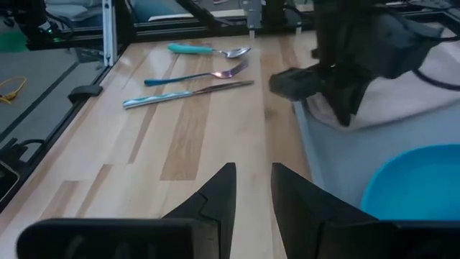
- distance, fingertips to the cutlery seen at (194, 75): 36.8 centimeters
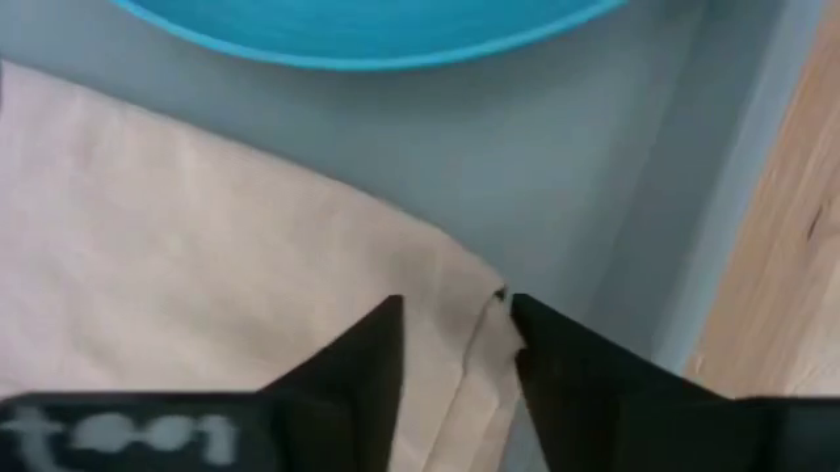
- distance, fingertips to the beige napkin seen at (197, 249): 8.4 centimeters
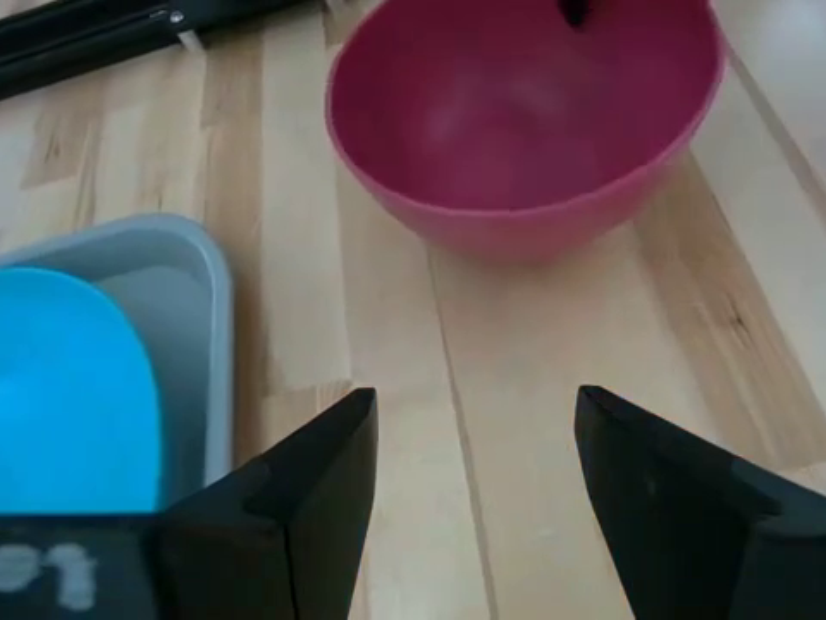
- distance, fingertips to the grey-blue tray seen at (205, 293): 21.9 centimeters
